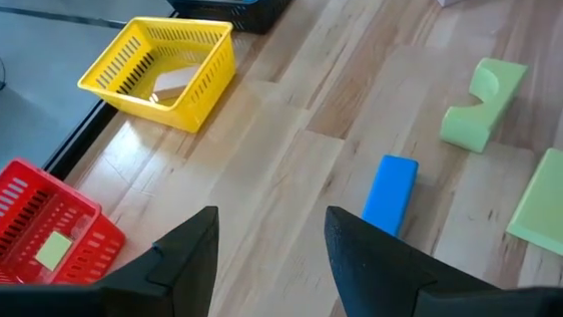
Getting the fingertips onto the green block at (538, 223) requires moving 0.161 metres to the right, 0.041 metres down and 0.070 metres forward.
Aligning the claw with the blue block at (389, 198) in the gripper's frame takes 0.087 metres to the right and 0.042 metres down.
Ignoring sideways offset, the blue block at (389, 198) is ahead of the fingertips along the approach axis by 0.107 metres.
